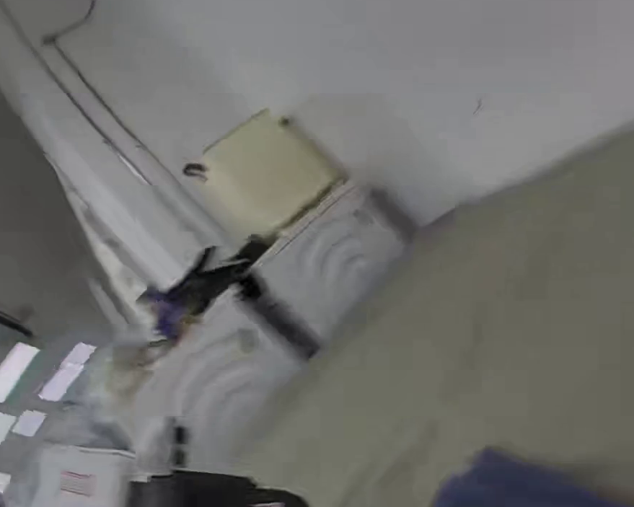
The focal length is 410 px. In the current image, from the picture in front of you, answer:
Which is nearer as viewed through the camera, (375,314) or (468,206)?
(375,314)

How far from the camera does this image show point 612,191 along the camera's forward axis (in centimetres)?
49.6

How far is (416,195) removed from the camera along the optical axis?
159.0 cm

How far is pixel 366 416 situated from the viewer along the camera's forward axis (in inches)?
20.39

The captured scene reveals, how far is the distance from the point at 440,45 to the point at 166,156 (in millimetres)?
1678

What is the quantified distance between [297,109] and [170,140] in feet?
3.039

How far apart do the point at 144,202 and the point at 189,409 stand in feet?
4.719

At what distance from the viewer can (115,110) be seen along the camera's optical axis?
91.72 inches

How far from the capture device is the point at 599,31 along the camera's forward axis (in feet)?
2.499

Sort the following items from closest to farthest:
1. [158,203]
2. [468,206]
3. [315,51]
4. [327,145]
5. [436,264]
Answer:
[436,264]
[468,206]
[315,51]
[327,145]
[158,203]

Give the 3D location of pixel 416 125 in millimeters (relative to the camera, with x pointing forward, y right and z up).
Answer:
(1379, 320, 454)

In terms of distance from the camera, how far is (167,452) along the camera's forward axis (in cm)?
29.3

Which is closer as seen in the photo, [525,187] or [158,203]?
[525,187]

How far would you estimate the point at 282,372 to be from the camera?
123.8cm

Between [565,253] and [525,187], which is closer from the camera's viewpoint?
[565,253]

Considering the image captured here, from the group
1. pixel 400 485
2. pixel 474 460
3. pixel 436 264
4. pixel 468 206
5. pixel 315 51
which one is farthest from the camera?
pixel 315 51

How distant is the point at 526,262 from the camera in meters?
0.521

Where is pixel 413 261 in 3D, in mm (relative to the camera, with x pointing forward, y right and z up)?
(1144, 270, -19)

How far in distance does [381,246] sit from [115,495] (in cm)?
137.3

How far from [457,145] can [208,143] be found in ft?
5.280

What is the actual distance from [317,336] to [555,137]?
0.955 metres

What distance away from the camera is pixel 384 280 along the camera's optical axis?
123.5cm

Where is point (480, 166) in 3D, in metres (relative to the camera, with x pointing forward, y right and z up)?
(1.285, 0.519, 0.308)
